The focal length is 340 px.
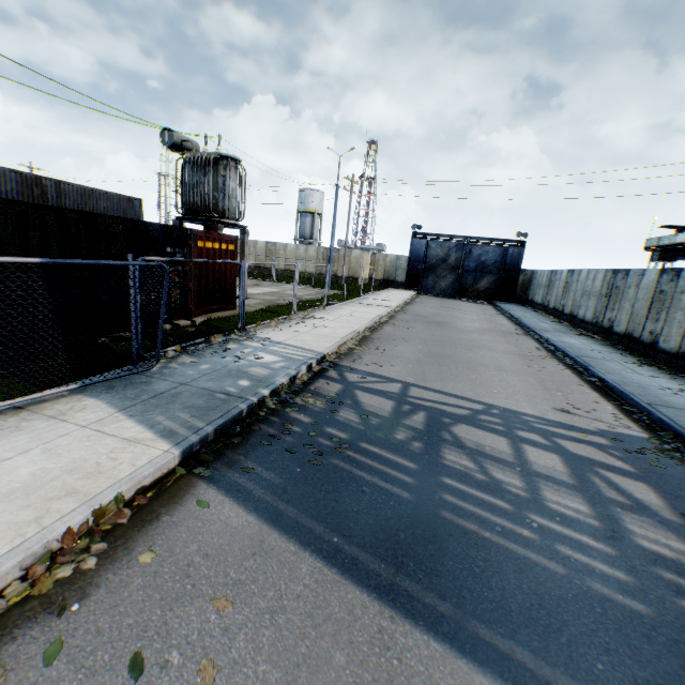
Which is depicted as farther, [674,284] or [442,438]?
[674,284]

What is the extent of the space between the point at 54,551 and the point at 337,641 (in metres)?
2.53

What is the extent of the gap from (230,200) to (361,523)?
1572 centimetres

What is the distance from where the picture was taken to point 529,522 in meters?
3.97

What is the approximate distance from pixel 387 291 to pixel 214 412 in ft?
93.3

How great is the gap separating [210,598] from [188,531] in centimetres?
79

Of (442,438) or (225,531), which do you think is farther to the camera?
(442,438)

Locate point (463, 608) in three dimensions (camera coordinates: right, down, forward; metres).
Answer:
(1.02, 2.24, 2.88)

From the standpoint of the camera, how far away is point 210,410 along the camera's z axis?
214 inches

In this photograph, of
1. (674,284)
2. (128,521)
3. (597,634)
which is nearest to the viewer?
(597,634)

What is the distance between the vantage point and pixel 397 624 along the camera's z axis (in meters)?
2.69

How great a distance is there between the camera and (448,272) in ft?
119

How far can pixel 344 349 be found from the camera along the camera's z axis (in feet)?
35.2

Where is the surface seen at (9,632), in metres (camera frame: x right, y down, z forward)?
(-2.31, 2.01, 2.38)

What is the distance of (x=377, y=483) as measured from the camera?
14.4 ft

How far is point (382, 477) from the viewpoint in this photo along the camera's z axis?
4.52 meters

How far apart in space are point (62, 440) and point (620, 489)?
7454 mm

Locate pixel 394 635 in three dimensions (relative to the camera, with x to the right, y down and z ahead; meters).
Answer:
(0.40, 2.23, 2.61)

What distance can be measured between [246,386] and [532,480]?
4.93m

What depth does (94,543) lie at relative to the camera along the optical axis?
3123mm

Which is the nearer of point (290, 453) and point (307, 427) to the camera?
point (290, 453)

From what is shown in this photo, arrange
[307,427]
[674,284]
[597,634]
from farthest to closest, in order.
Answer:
[674,284], [307,427], [597,634]

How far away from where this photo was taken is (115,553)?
3.04 metres
